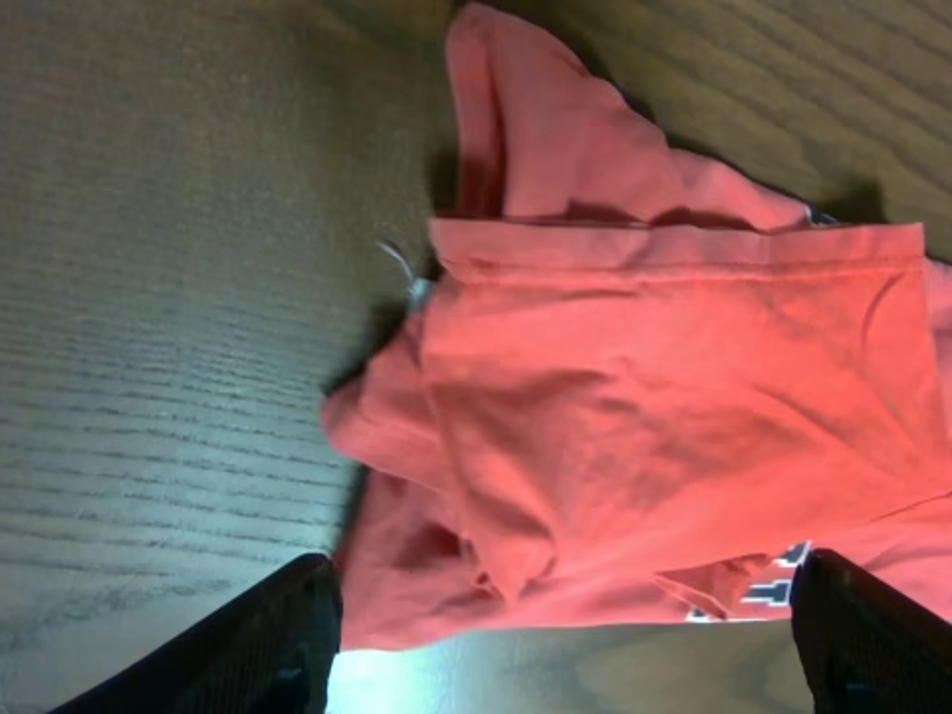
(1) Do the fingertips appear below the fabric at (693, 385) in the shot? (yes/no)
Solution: Yes.
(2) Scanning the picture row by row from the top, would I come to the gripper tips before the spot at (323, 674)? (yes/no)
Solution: Yes.
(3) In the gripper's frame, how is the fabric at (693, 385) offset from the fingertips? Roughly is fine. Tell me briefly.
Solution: Shift 46 mm right, 41 mm down and 138 mm forward.
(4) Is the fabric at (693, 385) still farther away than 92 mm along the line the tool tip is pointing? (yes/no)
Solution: yes
